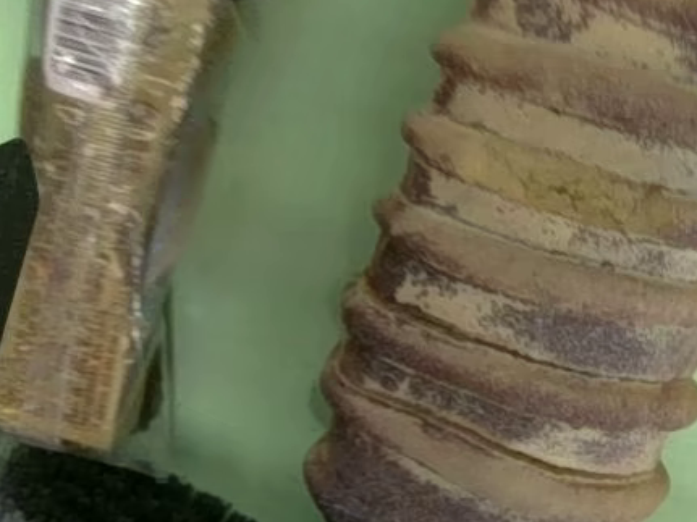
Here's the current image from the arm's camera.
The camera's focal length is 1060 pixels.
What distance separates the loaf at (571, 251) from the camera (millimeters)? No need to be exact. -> 180
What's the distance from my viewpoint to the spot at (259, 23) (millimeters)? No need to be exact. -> 226
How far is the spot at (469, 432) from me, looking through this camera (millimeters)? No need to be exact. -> 191
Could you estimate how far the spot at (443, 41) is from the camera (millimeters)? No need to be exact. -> 189
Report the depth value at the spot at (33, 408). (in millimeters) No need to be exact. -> 216
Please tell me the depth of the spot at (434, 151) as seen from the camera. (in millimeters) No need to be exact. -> 188
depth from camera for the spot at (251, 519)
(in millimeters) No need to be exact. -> 245
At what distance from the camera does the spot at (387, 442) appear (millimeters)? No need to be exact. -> 196
